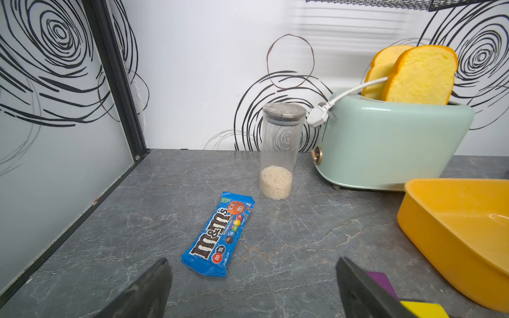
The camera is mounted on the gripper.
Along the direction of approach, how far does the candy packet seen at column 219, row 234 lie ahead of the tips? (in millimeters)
It's 119 millimeters.
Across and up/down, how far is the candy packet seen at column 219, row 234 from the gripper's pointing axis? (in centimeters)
It's 4.8 centimeters left and 11.4 centimeters down in the gripper's frame.
